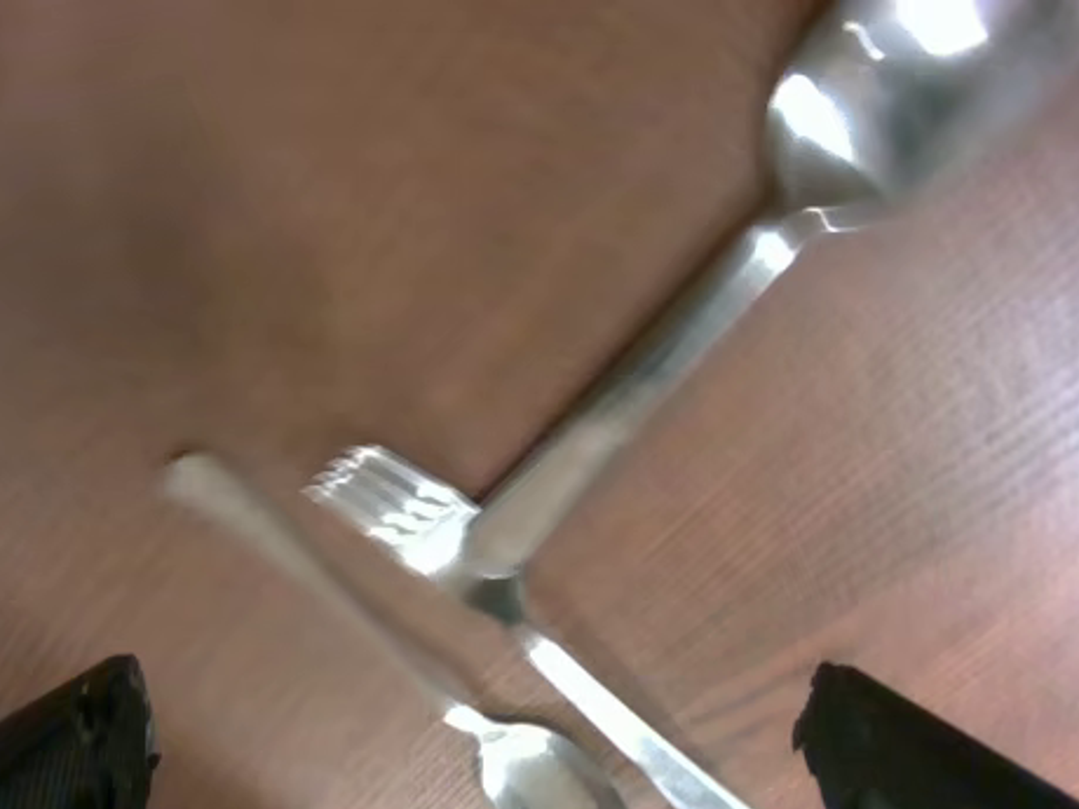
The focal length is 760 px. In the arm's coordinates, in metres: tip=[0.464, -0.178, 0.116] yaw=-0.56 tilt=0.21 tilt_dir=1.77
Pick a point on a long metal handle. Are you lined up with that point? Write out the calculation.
Long metal handle: at (526, 507)
Where the gripper would land: (542, 421)
Error right in the picture ≈ -0.004 m
Error up in the picture ≈ -0.027 m
Picture right, in the arm's axes = (cos(yaw), sin(yaw)) = (cos(-0.56), sin(-0.56)) = (0.847, -0.531)
Picture up, in the arm's axes = (-sin(yaw), cos(yaw)) = (0.531, 0.847)
Move = error right × picture right + error up × picture up = -0.004 × (0.847, -0.531) + (-0.027) × (0.531, 0.847) = (-0.018, -0.021) m
Target = tip + move = (0.464, -0.178) + (-0.018, -0.021) = (0.446, -0.199) m
Distance to move = √((-0.018)² + (-0.021)²) = 0.028 m
Lined up (within 0.02 m)? 0.028 ≥ 0.02, so no
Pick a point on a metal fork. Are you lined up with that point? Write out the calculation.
Metal fork: at (414, 514)
Where the gripper would land: (542, 421)
Error right in the picture ≈ -0.038 m
Error up in the picture ≈ -0.032 m
Picture right, in the arm's axes = (cos(yaw), sin(yaw)) = (cos(-0.56), sin(-0.56)) = (0.847, -0.531)
Picture up, in the arm's axes = (-sin(yaw), cos(yaw)) = (0.531, 0.847)
Move = error right × picture right + error up × picture up = -0.038 × (0.847, -0.531) + (-0.032) × (0.531, 0.847) = (-0.049, -0.007) m
Target = tip + move = (0.464, -0.178) + (-0.049, -0.007) = (0.415, -0.185) m
Distance to move = √((-0.049)² + (-0.007)²) = 0.049 m
Lined up (within 0.02 m)? 0.049 ≥ 0.02, so no
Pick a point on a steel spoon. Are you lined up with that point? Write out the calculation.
Steel spoon: at (554, 796)
Where the gripper would land: (542, 421)
Error right in the picture ≈ 0.007 m
Error up in the picture ≈ -0.129 m
Picture right, in the arm's axes = (cos(yaw), sin(yaw)) = (cos(-0.56), sin(-0.56)) = (0.847, -0.531)
Picture up, in the arm's axes = (-sin(yaw), cos(yaw)) = (0.531, 0.847)
Move = error right × picture right + error up × picture up = 0.007 × (0.847, -0.531) + (-0.129) × (0.531, 0.847) = (-0.063, -0.113) m
Target = tip + move = (0.464, -0.178) + (-0.063, -0.113) = (0.401, -0.291) m
Distance to move = √((-0.063)² + (-0.113)²) = 0.129 m
Lined up (within 0.02 m)? 0.129 ≥ 0.02, so no
